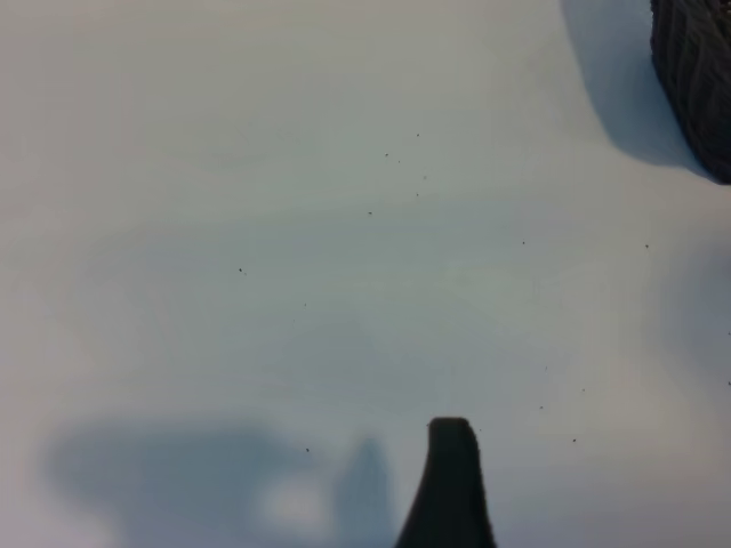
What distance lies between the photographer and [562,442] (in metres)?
0.319

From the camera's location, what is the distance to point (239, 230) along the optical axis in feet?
1.248

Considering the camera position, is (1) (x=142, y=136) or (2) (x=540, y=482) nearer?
(2) (x=540, y=482)

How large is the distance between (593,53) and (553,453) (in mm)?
322

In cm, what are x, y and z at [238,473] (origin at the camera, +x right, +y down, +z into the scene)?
(-7.0, 11.1, 30.7)

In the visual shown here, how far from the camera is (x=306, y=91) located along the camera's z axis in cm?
44.4

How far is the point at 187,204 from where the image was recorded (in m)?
0.389

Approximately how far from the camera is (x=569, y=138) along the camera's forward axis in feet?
1.404

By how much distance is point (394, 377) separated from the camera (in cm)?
33.5

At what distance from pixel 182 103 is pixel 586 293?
31.1 centimetres

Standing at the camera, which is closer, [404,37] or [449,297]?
[449,297]

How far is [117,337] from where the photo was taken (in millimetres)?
342

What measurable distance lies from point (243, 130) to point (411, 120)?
0.399ft

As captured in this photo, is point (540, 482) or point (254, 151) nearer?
point (540, 482)

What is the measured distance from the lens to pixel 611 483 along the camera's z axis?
31.0cm

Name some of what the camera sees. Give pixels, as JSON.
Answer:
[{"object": "basket", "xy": [697, 80]}]

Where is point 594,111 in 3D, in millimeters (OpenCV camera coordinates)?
(165, -110, 443)

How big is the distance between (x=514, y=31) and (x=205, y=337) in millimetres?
348
